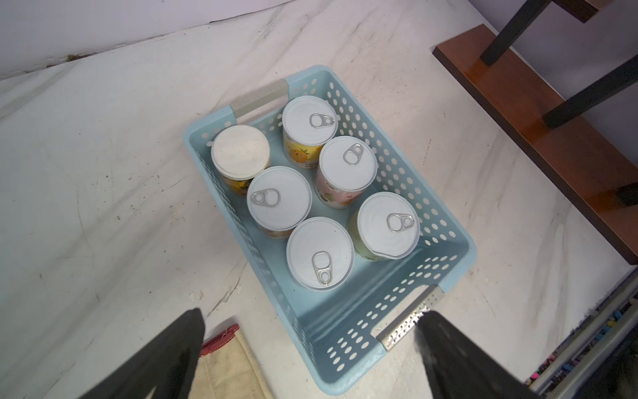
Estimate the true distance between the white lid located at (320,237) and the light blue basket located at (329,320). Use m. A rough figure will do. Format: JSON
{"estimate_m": 0.11}
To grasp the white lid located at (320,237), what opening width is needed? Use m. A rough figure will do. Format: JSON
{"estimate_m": 0.07}
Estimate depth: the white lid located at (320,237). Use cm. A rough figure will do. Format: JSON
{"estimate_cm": 25}
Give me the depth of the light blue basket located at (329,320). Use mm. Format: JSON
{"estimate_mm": 281}
